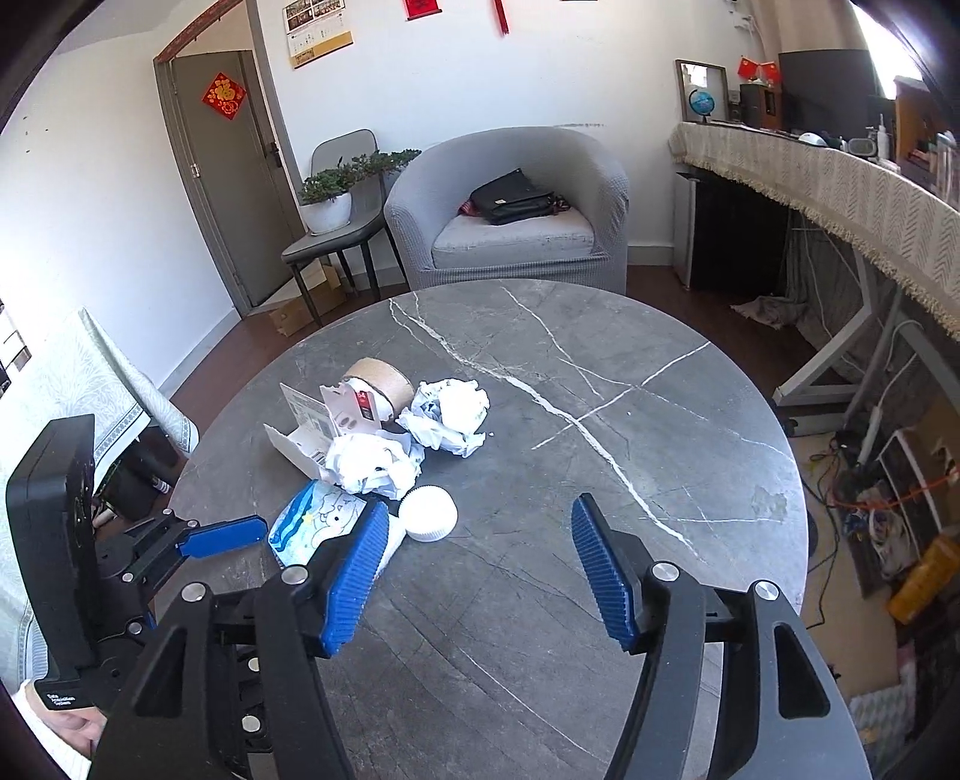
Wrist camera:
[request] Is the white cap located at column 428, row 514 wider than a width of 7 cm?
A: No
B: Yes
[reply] A: No
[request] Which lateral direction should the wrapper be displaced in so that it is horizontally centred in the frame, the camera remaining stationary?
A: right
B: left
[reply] A: right
